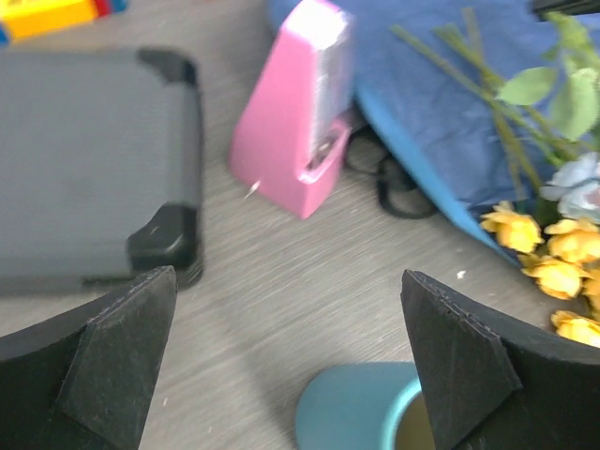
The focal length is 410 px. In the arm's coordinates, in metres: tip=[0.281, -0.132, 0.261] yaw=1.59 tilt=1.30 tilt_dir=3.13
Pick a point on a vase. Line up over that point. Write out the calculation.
Vase: pixel (352, 412)
Going straight down, the gripper lands at: (261, 357)
Offset right in the image: about 0.044 m
Offset up in the image: about -0.046 m
Image right, in the arm's axes = (cos(yaw), sin(yaw)) = (cos(1.59), sin(1.59)) = (-0.019, 1.000)
Image up, in the arm's axes = (-sin(yaw), cos(yaw)) = (-1.000, -0.019)
Move = offset right * image right + offset up * image up = 0.044 * (-0.019, 1.000) + (-0.046) * (-1.000, -0.019) = (0.045, 0.045) m
Goal = tip + move = (0.281, -0.132) + (0.045, 0.045) = (0.326, -0.087) m
Length of the move = sqrt(0.045^2 + 0.045^2) = 0.064 m
Lined up already (within 0.02 m)? 0.064 >= 0.02, so no
